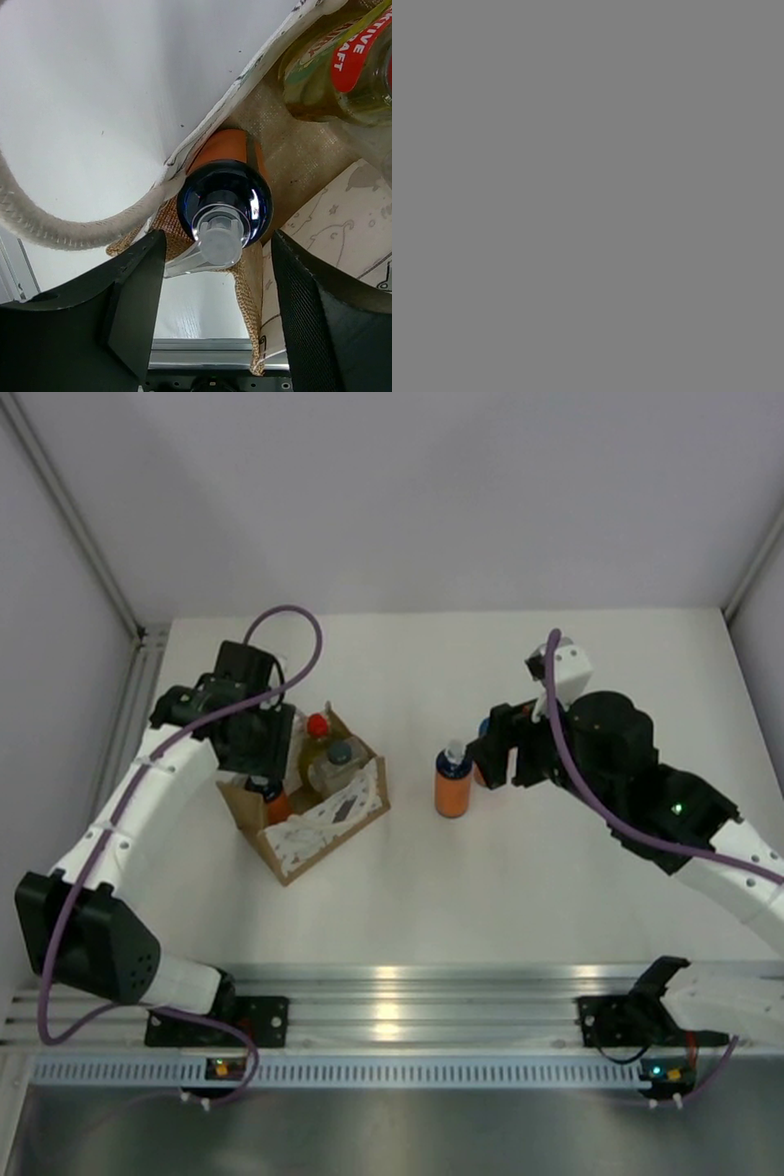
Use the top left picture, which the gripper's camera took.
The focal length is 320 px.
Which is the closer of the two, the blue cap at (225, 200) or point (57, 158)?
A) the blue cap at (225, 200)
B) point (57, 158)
A)
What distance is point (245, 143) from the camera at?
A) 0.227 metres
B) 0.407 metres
A)
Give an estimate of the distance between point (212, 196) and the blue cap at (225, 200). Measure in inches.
0.4 inches
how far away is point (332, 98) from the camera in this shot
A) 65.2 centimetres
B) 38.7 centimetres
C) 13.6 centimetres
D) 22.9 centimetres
C)
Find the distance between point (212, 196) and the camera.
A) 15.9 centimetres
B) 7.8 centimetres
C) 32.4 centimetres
A)
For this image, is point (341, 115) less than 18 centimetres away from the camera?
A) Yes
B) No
A)
